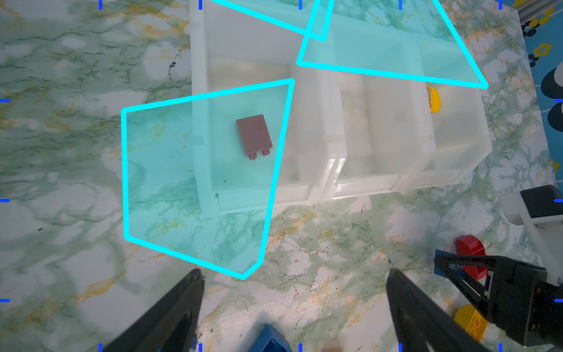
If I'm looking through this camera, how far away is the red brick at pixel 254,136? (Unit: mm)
226
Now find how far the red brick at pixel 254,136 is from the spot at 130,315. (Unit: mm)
194
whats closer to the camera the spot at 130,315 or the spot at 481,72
spot at 130,315
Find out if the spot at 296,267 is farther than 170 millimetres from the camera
Yes
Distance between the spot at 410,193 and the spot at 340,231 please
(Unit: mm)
137
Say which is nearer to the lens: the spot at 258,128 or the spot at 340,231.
spot at 258,128
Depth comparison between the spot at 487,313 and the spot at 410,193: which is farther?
spot at 410,193
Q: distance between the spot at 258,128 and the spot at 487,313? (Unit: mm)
311
